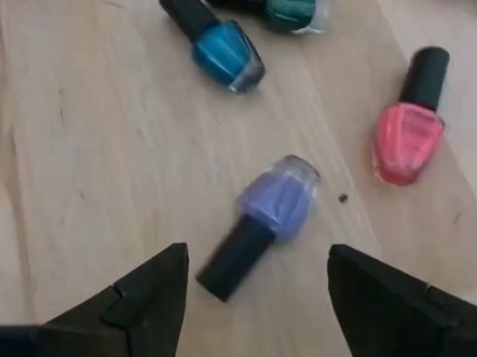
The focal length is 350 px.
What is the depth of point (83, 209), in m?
0.150
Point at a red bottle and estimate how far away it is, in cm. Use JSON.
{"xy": [410, 127], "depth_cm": 14.1}
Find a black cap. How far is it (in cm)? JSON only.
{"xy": [425, 77], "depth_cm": 15.2}
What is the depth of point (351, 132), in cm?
15.7
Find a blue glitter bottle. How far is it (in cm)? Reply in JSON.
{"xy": [223, 52], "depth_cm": 15.3}
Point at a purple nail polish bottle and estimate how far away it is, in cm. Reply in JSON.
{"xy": [276, 200], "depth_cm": 13.4}
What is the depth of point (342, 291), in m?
0.093
